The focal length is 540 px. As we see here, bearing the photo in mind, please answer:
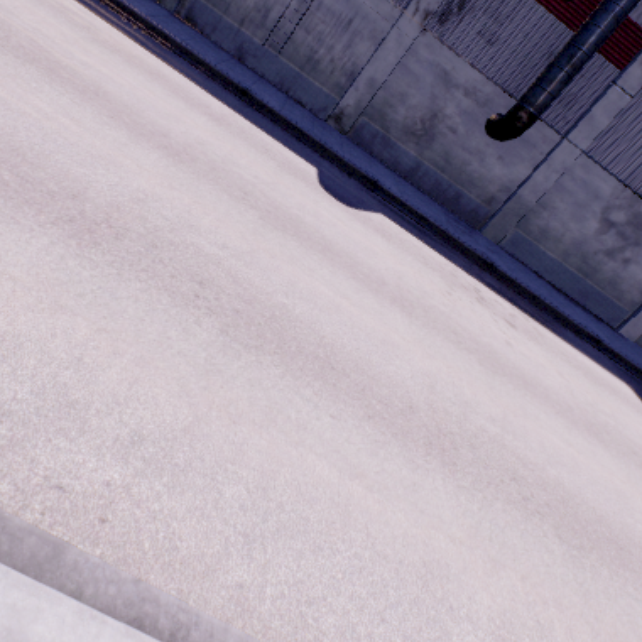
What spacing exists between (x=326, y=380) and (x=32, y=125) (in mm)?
5020

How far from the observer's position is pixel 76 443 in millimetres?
3880

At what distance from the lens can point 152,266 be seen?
6.04 meters

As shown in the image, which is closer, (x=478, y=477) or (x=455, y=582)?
(x=455, y=582)

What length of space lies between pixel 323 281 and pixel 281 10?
14621 mm

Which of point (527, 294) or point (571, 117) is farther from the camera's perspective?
point (571, 117)

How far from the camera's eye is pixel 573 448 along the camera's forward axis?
1035 centimetres

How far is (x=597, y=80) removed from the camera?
65.0 feet

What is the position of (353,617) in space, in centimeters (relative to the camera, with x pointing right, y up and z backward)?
(22, -214, -442)

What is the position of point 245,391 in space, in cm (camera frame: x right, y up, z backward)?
(-76, -65, -551)

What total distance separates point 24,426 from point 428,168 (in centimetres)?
2021

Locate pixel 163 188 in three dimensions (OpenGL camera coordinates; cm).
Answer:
(-235, 198, -767)

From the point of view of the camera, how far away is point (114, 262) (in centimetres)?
563

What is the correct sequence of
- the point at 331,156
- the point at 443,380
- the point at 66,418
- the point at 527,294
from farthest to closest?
the point at 527,294
the point at 331,156
the point at 443,380
the point at 66,418

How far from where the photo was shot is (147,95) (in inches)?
409

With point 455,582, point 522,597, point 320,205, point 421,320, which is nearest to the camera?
point 455,582

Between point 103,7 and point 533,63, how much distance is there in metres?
15.3

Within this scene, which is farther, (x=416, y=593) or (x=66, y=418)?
(x=416, y=593)

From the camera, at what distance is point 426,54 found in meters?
19.3

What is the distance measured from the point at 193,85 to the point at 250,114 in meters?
2.04

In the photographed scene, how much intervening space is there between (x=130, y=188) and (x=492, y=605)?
20.4ft

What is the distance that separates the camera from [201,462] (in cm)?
450

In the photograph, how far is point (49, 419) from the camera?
386cm
